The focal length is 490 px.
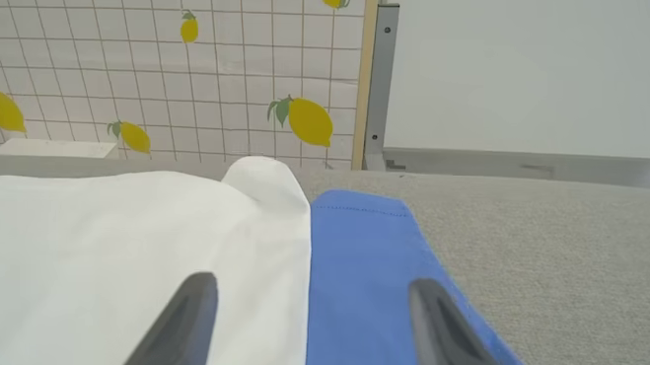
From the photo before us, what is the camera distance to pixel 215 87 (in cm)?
86.9

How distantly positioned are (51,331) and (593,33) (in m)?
1.032

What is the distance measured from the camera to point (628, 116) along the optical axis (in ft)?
3.426

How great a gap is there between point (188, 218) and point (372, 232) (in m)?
0.116

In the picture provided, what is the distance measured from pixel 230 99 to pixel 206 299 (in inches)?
32.21

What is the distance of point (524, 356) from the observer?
0.757ft

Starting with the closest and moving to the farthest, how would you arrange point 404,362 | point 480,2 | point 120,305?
point 404,362 → point 120,305 → point 480,2

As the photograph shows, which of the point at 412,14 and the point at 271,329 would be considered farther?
the point at 412,14

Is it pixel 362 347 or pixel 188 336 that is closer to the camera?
pixel 188 336

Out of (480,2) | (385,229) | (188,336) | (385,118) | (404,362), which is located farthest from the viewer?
(385,118)

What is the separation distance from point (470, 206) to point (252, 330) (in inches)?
7.90

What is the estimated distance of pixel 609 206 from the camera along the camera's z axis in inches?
14.88

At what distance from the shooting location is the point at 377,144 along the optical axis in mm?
1065

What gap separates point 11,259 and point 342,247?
19.2cm

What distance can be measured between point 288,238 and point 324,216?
0.029m

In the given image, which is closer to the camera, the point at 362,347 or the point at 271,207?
the point at 362,347

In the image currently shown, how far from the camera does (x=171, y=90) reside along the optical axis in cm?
87.5

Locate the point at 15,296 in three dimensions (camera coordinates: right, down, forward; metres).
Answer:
(-0.163, 0.059, 0.240)

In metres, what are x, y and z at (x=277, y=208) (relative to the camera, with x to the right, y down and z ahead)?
(-0.030, 0.017, 0.310)

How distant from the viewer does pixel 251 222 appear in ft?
1.013

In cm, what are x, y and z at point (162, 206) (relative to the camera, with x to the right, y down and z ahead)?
(-10.8, 1.6, 31.8)

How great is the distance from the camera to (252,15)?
811mm

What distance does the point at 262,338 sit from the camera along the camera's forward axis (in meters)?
0.225
